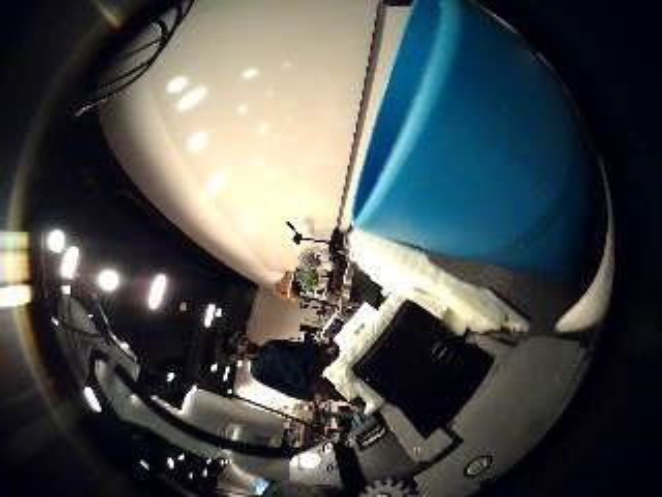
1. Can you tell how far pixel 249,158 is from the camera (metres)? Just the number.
0.90
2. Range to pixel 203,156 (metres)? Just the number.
0.92
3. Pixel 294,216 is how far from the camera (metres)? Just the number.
1.39
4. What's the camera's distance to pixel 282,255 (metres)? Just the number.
2.37
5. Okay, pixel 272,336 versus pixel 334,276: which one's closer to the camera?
pixel 334,276
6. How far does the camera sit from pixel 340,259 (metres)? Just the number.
1.76
